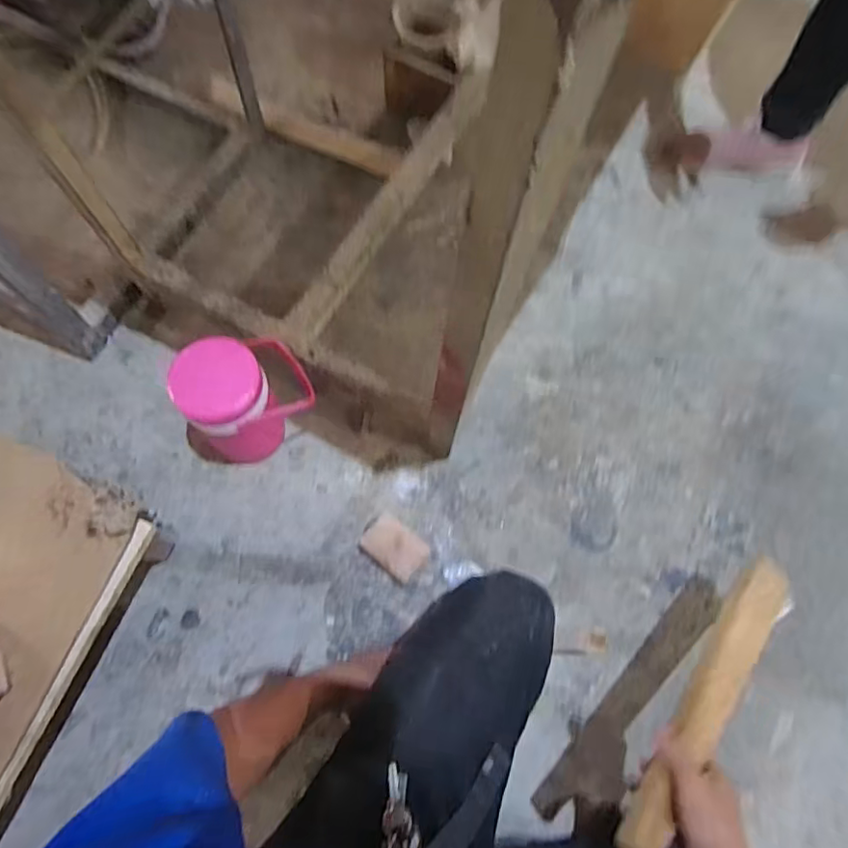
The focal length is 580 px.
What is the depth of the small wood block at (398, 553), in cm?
80.3
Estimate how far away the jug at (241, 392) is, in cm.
78.4
